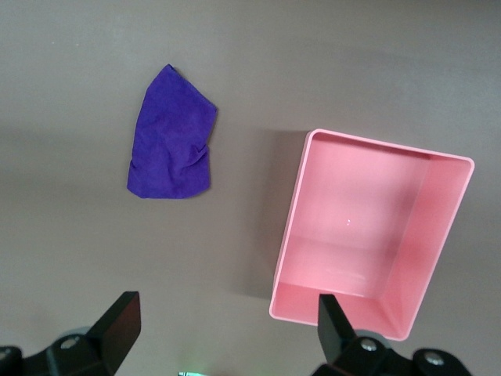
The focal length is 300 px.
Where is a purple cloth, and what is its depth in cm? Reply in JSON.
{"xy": [172, 137], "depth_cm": 52.7}
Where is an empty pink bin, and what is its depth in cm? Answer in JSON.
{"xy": [438, 227], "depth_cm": 47.8}
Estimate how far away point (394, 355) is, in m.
0.106
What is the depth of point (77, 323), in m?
0.657
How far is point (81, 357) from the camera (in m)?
0.097
